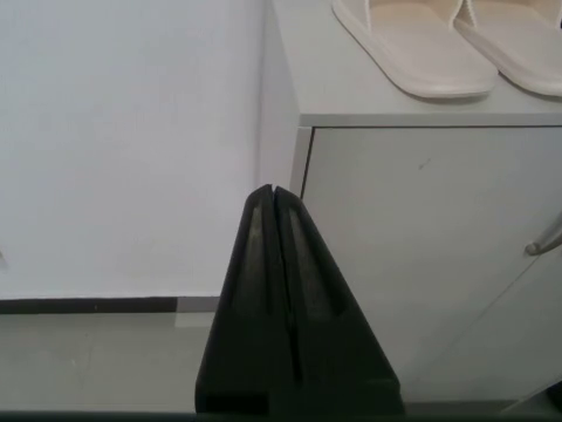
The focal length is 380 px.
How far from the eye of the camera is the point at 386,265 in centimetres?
35.4

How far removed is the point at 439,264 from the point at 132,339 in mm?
698

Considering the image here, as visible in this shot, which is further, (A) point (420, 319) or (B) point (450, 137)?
(A) point (420, 319)

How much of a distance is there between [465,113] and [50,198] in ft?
1.96

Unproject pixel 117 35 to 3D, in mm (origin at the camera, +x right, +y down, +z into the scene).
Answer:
(-194, -207, 438)

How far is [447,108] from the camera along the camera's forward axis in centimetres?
24.6

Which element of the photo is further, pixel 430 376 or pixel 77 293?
pixel 77 293

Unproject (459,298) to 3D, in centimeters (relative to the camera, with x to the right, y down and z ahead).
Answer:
(18.5, 9.1, 41.9)

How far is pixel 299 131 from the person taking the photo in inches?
9.21

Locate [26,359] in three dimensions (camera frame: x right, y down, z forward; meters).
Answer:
(-0.543, 0.317, 0.759)

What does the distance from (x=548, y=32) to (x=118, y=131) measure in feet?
1.57

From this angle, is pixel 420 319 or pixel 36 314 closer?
pixel 420 319

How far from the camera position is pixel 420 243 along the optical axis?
33.6 cm

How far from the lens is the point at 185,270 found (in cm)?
76.4

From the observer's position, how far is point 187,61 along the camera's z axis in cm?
46.9

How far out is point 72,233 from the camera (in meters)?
0.65

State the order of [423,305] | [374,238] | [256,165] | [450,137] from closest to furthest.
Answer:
1. [450,137]
2. [374,238]
3. [423,305]
4. [256,165]

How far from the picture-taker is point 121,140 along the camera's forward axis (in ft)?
1.74

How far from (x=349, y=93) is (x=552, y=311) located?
1.287ft

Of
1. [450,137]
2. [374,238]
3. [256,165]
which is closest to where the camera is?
[450,137]

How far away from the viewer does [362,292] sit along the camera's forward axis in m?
0.39

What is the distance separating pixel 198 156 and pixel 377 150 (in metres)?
0.36

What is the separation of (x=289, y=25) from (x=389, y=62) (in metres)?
0.10
